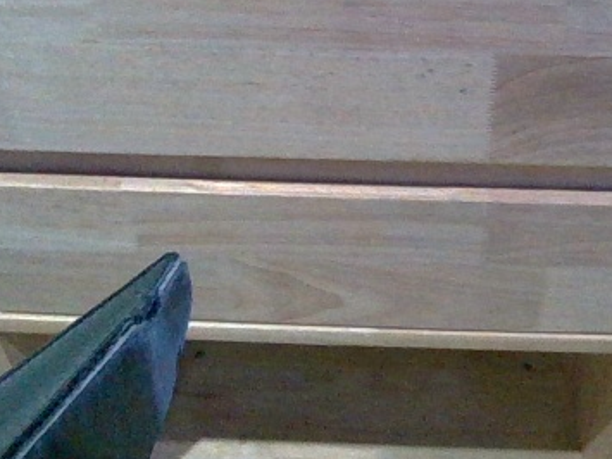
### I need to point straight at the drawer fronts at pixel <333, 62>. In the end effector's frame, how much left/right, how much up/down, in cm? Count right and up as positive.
-4.9, -10.4

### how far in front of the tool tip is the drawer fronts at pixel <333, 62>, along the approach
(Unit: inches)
12.5

